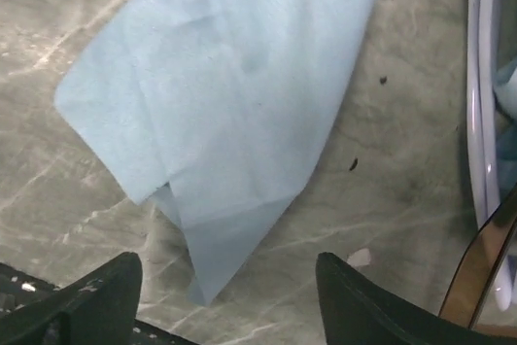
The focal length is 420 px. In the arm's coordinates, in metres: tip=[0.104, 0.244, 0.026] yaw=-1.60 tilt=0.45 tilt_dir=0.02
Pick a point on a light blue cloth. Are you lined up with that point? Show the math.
Light blue cloth: at (201, 90)
Spot straight below the gripper: (226, 251)
Gap right in the picture ≈ -0.008 m
Gap up in the picture ≈ 0.055 m
Picture right, in the arm's axes = (cos(yaw), sin(yaw)) = (cos(-1.60), sin(-1.60)) = (-0.029, -1.000)
Picture up, in the arm's axes = (-sin(yaw), cos(yaw)) = (1.000, -0.029)
Move = gap right × picture right + gap up × picture up = -0.008 × (-0.029, -1.000) + 0.055 × (1.000, -0.029) = (0.055, 0.006) m
New position = tip + move = (0.104, 0.244) + (0.055, 0.006) = (0.159, 0.250) m
Length of the move = √(0.055² + 0.006²) = 0.055 m
Lined up (within 0.02 m)? 0.055 ≥ 0.02, so no
